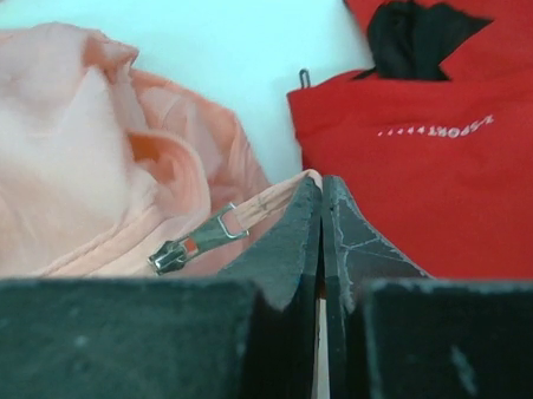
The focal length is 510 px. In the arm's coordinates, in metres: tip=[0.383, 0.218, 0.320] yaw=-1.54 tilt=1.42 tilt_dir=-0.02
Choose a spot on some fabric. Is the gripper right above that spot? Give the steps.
Fabric: pixel (520, 168)
Going straight down, the gripper lands at: (190, 331)
Error right in the picture: about 0.203 m
Error up in the picture: about 0.102 m
Picture right, in the arm's axes = (cos(yaw), sin(yaw)) = (cos(-1.54), sin(-1.54)) = (0.031, -1.000)
Picture up, in the arm's axes = (-sin(yaw), cos(yaw)) = (1.000, 0.031)
Move = error right * picture right + error up * picture up = 0.203 * (0.031, -1.000) + 0.102 * (1.000, 0.031) = (0.108, -0.200) m
Target = tip + move = (0.383, 0.218) + (0.108, -0.200) = (0.491, 0.018) m
Distance to move = sqrt(0.108^2 + (-0.200)^2) = 0.227 m
Lined up (within 0.02 m)? 0.227 >= 0.02, so no
